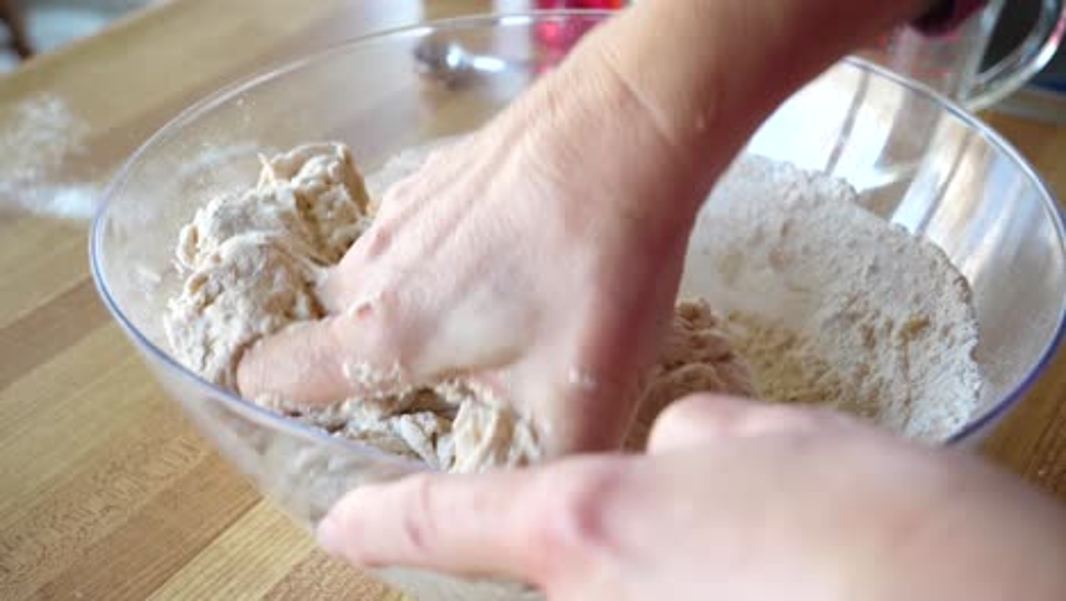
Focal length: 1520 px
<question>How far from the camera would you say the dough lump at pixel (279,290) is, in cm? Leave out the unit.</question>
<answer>43.7</answer>
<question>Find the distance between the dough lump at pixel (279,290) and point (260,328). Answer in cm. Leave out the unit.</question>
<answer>1.4</answer>
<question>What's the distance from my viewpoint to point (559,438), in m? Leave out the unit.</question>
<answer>0.383</answer>
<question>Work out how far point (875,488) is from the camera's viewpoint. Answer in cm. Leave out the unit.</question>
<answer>28.1</answer>
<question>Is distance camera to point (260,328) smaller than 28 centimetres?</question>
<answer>No.</answer>
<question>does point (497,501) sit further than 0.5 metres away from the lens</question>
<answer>No.</answer>
